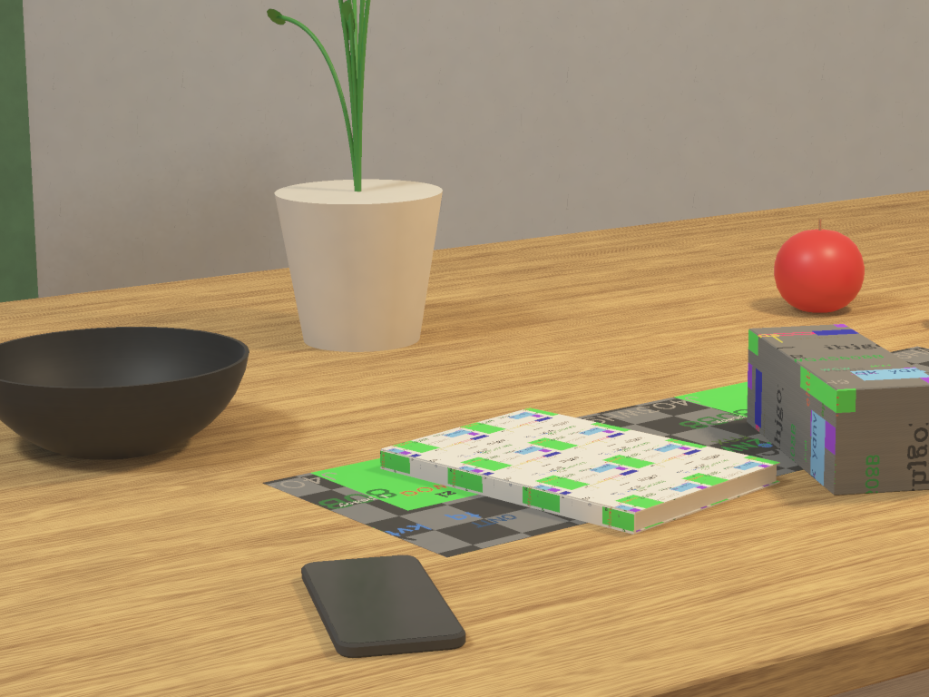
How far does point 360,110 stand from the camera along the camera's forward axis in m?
1.869

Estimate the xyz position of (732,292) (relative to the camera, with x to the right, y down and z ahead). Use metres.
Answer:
(0.258, -0.054, 2.104)

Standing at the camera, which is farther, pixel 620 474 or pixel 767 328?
pixel 767 328

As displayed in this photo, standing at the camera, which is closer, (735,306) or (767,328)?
(767,328)

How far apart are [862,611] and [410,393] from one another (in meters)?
0.580

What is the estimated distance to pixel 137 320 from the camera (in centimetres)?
200.3

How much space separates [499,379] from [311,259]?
0.206 meters

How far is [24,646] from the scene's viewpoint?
1.175m

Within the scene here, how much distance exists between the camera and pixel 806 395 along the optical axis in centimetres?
147.9

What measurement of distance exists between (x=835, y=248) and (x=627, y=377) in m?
0.308

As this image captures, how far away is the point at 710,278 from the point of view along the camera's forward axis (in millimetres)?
2177

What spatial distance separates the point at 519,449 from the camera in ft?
4.921

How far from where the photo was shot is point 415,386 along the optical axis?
1.745 meters

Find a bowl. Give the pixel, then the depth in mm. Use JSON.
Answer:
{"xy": [117, 408], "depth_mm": 1480}

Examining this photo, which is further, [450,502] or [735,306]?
[735,306]

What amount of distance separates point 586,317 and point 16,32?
4.117ft

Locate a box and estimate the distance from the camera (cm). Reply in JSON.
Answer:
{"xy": [840, 407], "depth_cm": 142.1}

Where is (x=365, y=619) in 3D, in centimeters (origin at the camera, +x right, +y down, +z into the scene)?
(-5.4, 14.7, 118.7)

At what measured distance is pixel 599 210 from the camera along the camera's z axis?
439.4 centimetres
